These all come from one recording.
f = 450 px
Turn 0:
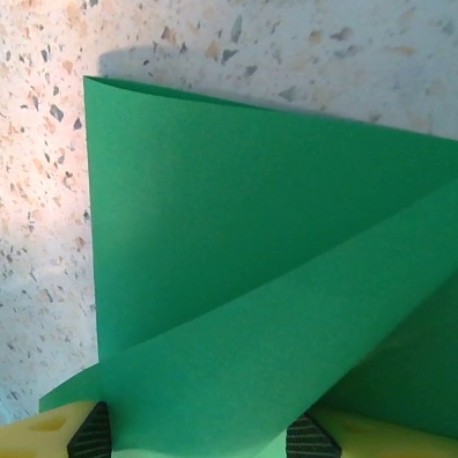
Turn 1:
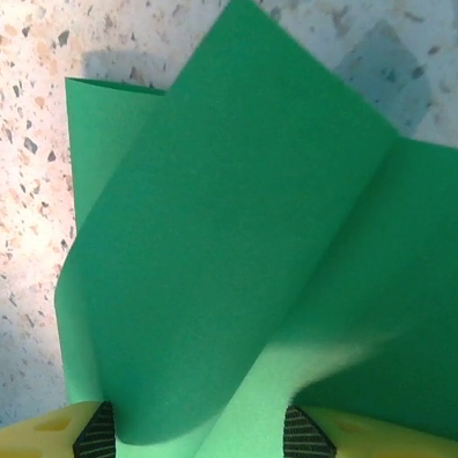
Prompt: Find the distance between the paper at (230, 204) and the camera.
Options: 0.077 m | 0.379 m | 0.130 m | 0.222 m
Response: 0.077 m

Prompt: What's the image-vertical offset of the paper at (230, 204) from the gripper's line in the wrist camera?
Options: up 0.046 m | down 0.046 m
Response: up 0.046 m

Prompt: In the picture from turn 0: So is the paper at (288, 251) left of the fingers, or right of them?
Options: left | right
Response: right

